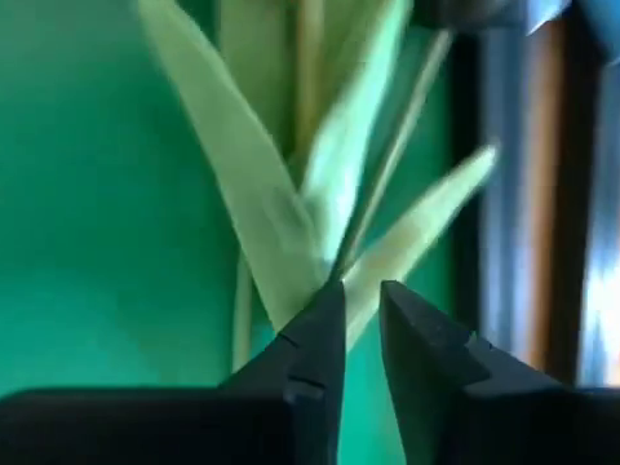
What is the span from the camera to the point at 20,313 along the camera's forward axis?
98 mm

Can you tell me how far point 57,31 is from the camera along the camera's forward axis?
0.290 feet

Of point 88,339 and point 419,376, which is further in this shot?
point 88,339

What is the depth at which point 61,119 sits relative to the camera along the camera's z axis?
9.2cm

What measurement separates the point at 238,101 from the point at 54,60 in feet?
0.13

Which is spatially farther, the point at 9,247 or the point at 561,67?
the point at 561,67

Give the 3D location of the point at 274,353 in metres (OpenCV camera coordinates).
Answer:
(-0.006, 0.019, 0.068)

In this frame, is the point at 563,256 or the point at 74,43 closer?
the point at 74,43

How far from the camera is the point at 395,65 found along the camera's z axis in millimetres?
118

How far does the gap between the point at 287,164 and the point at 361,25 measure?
0.04 m

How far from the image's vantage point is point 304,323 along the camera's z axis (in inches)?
3.12

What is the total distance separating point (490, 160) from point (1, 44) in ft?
0.40

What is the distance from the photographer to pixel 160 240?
10.6cm

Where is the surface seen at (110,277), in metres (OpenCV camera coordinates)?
(-0.048, 0.011, 0.103)

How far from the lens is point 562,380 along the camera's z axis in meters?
0.16

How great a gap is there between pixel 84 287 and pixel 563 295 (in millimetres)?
158

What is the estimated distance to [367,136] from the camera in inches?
4.56

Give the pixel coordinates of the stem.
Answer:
(340, 270)
